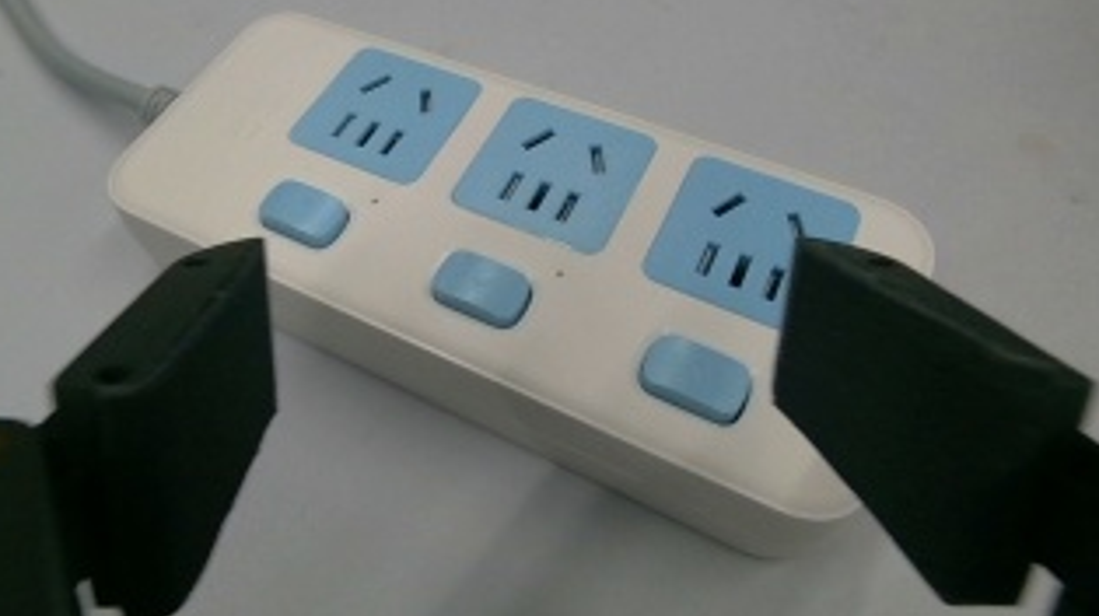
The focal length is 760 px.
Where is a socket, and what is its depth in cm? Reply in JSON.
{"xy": [558, 166], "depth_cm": 16.1}
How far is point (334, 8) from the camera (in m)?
0.237
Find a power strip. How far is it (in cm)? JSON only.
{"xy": [530, 250], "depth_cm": 15.1}
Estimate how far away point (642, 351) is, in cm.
13.7
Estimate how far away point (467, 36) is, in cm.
22.4
